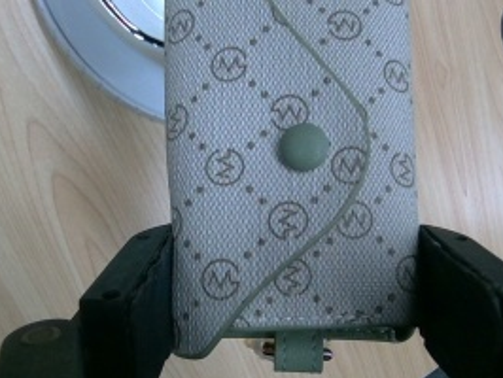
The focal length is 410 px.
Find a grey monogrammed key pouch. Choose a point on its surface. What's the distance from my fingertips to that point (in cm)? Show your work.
Where the fingertips would meet: pixel (294, 258), depth ≈ 11.2 cm
Grey monogrammed key pouch: pixel (294, 244), depth ≈ 8.2 cm
Ahead = object depth − fingertip depth = 8.2 − 11.2 = -3.0 cm
Right of the fingertips ≈ -0.2 cm
Down from the fingertips ≈ -0.5 cm
Distance = √(ahead² + right² + down²) = √((-3.0)² + (-0.2)² + (-0.5)²) = 3.0 cm
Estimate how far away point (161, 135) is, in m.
0.233
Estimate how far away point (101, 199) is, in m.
0.224
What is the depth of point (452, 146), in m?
0.330
